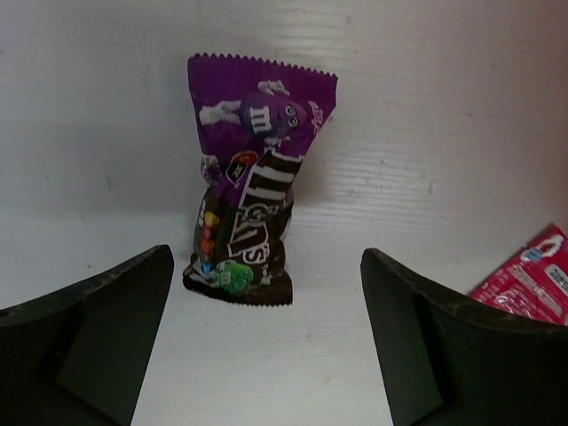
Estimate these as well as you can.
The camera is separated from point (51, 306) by 8 cm.
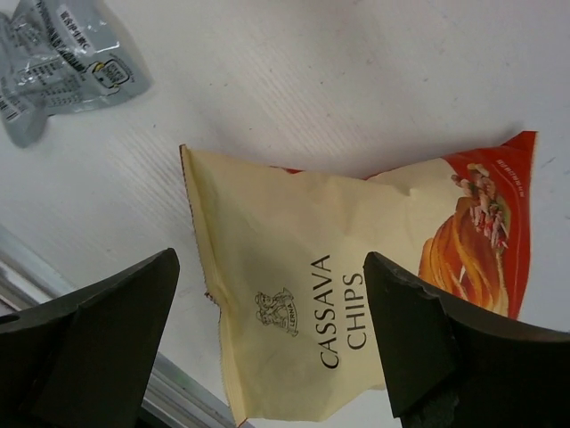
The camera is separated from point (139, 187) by 26 cm.
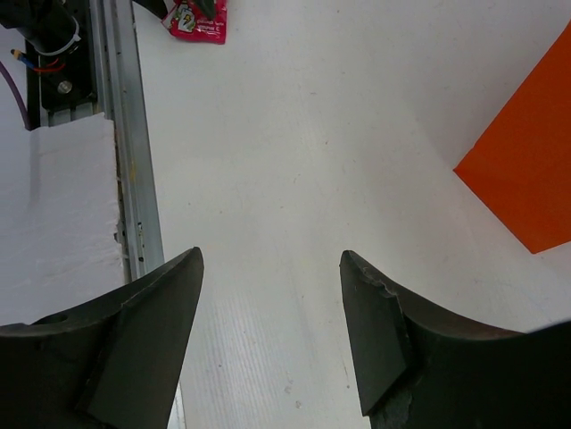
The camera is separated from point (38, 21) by 41 cm.
